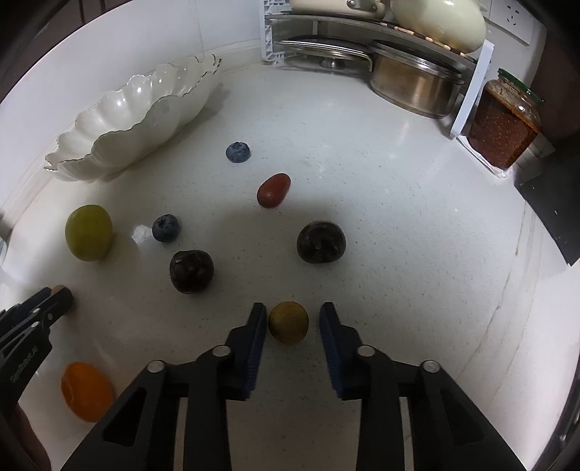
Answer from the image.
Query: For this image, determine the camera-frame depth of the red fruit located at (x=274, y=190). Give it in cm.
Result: 15.8 centimeters or so.
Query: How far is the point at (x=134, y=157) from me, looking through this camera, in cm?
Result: Depth: 17.9 centimeters.
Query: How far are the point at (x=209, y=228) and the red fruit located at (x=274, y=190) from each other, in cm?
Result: I get 5.6 centimeters.
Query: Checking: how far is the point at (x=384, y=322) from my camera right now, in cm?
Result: Approximately 12.6 centimeters.
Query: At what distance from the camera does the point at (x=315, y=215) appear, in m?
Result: Maybe 0.164 meters.
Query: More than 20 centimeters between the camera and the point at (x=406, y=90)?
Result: Yes
